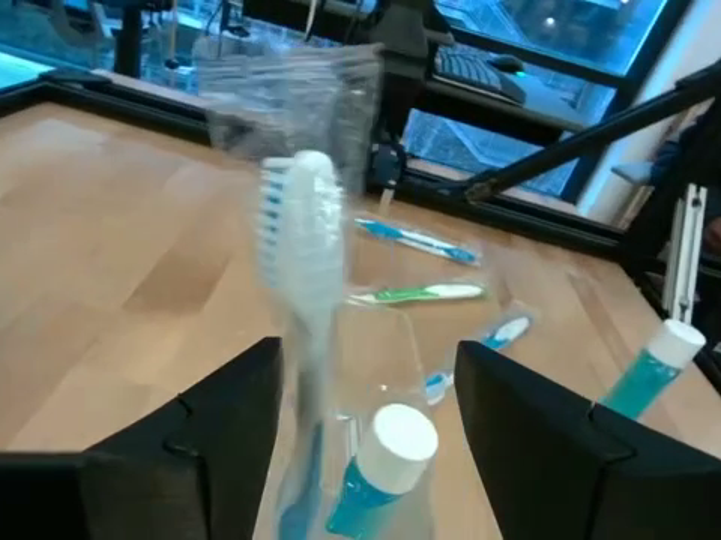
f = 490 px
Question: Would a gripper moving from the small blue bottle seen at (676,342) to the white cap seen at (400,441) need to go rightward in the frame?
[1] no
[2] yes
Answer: 1

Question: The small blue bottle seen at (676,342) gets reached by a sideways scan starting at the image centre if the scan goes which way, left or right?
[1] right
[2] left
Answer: 1

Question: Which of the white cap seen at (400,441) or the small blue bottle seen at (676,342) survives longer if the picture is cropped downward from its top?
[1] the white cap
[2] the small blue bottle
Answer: 1

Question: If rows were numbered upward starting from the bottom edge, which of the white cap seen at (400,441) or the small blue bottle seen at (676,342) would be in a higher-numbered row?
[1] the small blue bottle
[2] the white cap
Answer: 1

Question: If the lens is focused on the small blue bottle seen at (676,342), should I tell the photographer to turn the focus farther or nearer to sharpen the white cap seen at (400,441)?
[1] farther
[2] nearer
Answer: 2

